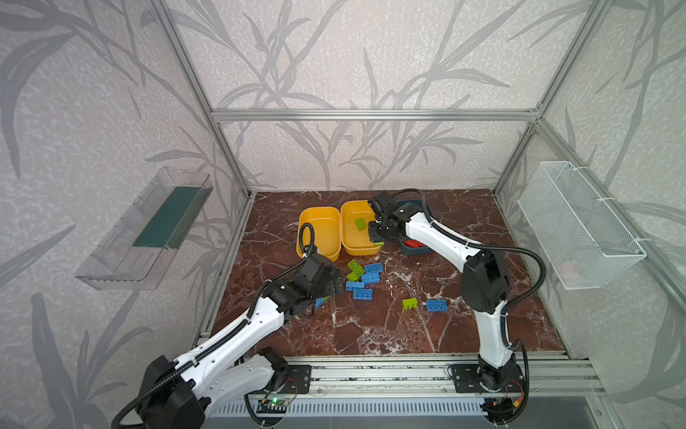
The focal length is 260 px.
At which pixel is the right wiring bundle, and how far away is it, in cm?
(499, 410), 73.5 cm
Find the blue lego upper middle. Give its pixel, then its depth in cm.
(369, 277), 93.8 cm
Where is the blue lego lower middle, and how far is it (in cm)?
(358, 294), 90.2 cm
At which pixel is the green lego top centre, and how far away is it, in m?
(357, 270), 0.953 m
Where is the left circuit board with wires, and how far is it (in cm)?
(274, 405), 72.4 cm
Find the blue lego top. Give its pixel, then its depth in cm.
(374, 267), 95.9 cm
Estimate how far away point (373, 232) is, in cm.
83.4
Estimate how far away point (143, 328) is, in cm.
69.1
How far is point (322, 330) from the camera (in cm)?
83.7
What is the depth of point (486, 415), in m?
0.708
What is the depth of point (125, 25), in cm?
63.6
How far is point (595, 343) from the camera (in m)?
0.761
